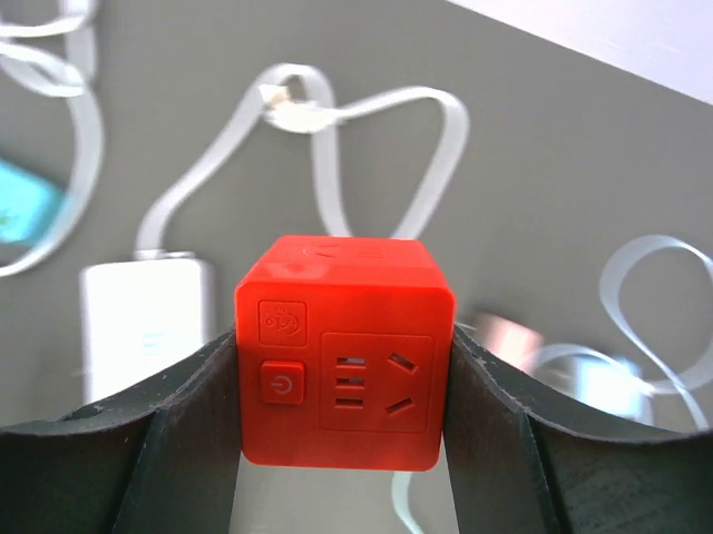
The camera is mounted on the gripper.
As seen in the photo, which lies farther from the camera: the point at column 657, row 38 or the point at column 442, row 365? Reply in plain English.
the point at column 657, row 38

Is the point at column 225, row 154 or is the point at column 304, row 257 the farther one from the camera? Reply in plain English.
The point at column 225, row 154, by depth.

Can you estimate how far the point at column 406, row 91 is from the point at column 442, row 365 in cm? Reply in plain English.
Around 30.3 centimeters.

